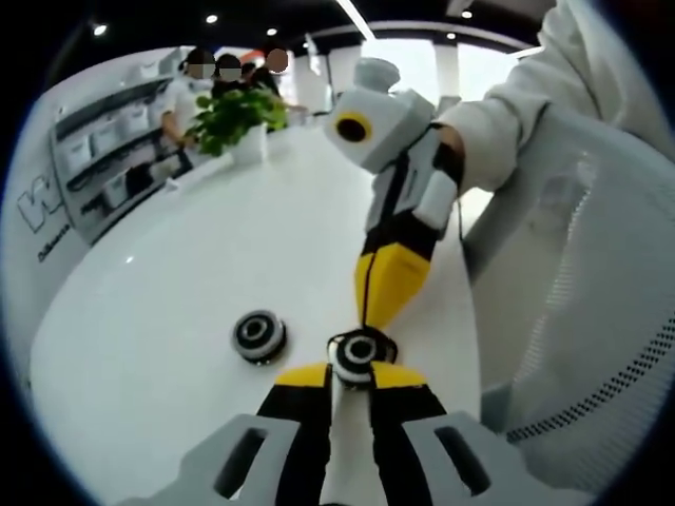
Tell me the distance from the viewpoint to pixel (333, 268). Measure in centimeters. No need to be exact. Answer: approx. 22 cm
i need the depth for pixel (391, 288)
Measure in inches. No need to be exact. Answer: approx. 5 in
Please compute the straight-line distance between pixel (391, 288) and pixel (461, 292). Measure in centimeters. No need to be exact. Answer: approx. 10 cm
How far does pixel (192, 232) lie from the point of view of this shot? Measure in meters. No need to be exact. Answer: approx. 0.34 m
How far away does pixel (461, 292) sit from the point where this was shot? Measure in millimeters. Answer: approx. 179 mm
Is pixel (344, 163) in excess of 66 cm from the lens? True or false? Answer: false
